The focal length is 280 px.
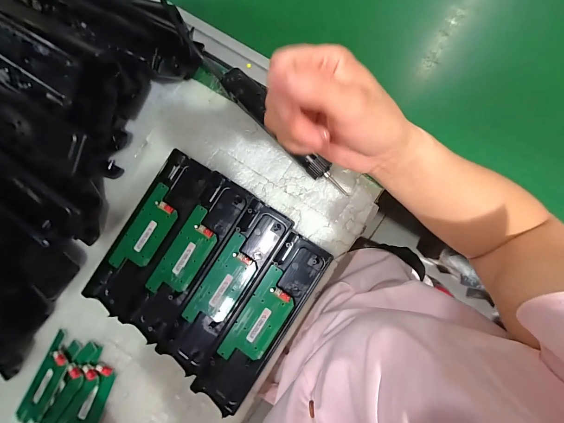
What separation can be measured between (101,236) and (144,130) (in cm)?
17.5

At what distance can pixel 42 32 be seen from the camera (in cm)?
33.1

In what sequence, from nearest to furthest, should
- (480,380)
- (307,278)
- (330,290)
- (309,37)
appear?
(480,380) < (307,278) < (330,290) < (309,37)

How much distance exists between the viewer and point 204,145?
41.9cm

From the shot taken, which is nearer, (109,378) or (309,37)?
(109,378)

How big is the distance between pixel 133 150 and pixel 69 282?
214 millimetres

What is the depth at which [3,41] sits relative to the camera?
35.0 centimetres

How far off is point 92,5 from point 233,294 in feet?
1.46

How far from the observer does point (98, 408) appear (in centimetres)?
38.8

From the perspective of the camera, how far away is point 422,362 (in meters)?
0.18

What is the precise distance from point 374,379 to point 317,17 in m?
0.53

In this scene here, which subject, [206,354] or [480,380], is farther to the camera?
[206,354]

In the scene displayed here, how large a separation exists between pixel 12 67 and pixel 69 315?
342 millimetres

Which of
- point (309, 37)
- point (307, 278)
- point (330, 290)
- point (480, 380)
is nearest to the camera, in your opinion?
point (480, 380)

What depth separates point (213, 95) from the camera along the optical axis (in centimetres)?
43.0

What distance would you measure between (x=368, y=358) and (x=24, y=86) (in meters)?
0.47

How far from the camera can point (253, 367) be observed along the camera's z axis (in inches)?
14.36

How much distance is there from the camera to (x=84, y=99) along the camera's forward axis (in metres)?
0.33

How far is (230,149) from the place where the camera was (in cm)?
41.2

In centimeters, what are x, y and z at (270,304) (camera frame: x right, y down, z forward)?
(-1.6, 12.6, 37.3)

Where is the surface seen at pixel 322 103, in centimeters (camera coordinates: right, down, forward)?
(2.3, -6.2, 15.8)

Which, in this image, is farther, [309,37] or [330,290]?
[309,37]

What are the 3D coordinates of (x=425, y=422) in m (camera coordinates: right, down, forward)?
(0.083, 0.122, 0.159)
